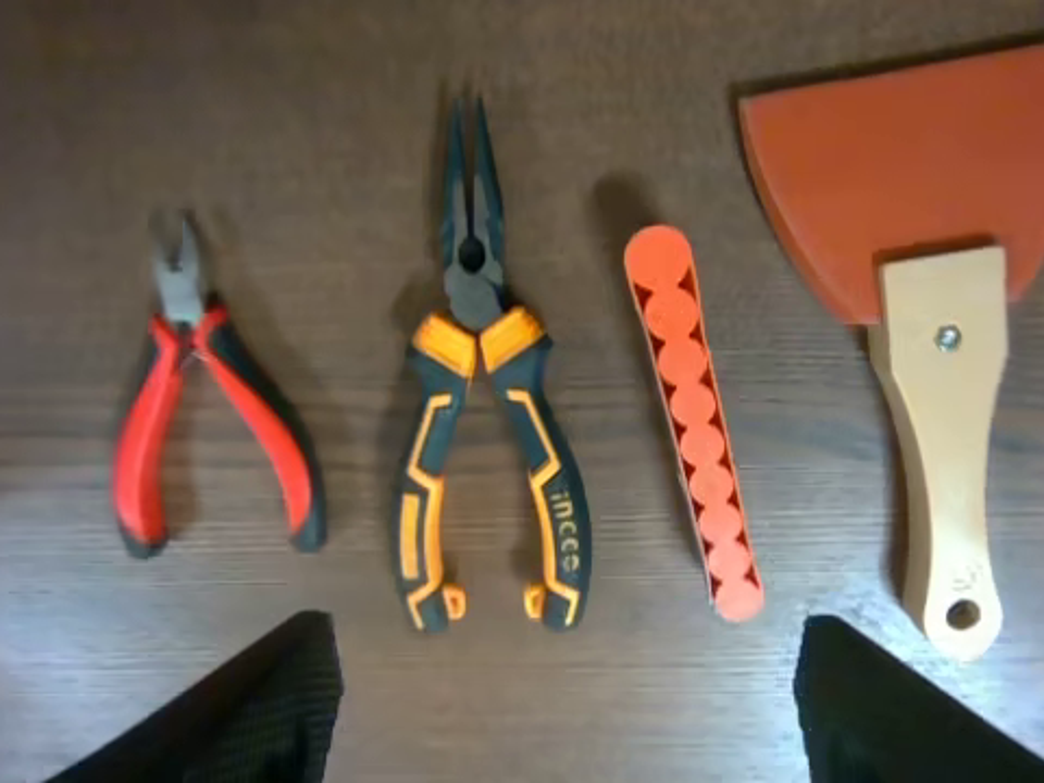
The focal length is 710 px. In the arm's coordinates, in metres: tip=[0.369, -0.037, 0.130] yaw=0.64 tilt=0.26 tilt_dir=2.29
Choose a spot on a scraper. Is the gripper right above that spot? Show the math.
Scraper: at (938, 283)
Going straight down, the gripper lands at: (570, 436)
Gap right in the image ≈ 0.105 m
Gap up in the image ≈ 0.046 m
Image right, in the arm's axes = (cos(yaw), sin(yaw)) = (cos(0.64), sin(0.64)) = (0.802, 0.597)
Image up, in the arm's axes = (-sin(yaw), cos(yaw)) = (-0.597, 0.802)
Move = gap right · image right + gap up · image up = 0.105 · (0.802, 0.597) + 0.046 · (-0.597, 0.802) = (0.057, 0.100) m
Target = tip + move = (0.369, -0.037) + (0.057, 0.100) = (0.426, 0.063) m
Distance to move = √(0.057² + 0.100²) = 0.115 m
Lined up (within 0.02 m)? 0.115 ≥ 0.02, so no
